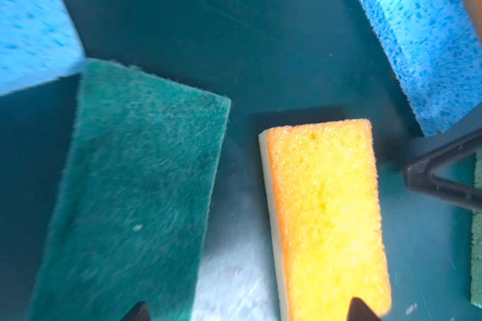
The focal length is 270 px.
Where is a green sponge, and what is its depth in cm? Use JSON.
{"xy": [126, 228], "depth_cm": 12.5}
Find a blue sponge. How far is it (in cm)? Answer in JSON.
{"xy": [411, 2], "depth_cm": 19.3}
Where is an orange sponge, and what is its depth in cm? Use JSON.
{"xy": [318, 160], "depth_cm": 15.5}
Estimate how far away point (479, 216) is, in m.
0.216
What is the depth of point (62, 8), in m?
0.127
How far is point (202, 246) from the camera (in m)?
0.134
